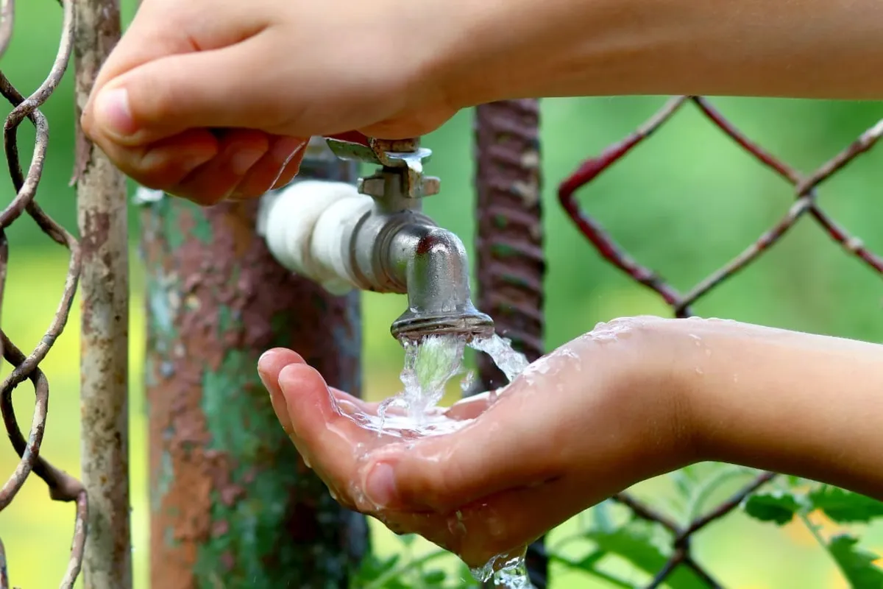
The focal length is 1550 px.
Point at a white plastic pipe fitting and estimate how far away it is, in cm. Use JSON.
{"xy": [314, 230], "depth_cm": 48.2}
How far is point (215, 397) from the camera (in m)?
0.506
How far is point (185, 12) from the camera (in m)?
0.354
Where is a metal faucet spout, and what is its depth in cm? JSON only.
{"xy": [433, 284], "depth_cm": 40.9}
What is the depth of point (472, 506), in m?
0.372
